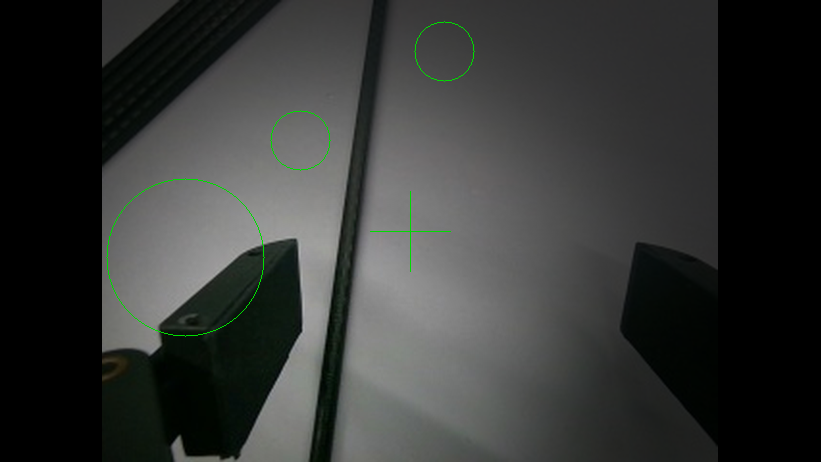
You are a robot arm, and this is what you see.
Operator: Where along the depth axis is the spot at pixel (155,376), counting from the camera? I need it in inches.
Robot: 2.5 inches
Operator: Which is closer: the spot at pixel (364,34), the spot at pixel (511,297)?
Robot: The spot at pixel (511,297)
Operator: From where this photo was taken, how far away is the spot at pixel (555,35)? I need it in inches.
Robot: 6.2 inches
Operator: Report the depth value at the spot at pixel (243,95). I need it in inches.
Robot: 5.9 inches
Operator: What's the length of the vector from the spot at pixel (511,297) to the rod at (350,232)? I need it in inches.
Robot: 2.0 inches
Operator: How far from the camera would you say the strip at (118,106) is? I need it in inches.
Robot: 5.7 inches
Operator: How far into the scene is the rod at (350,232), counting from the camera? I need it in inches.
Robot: 5.1 inches
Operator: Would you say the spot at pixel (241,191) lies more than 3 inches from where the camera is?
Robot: Yes
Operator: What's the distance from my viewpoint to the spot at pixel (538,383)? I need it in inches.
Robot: 4.5 inches
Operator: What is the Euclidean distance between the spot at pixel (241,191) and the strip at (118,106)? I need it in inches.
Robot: 2.2 inches
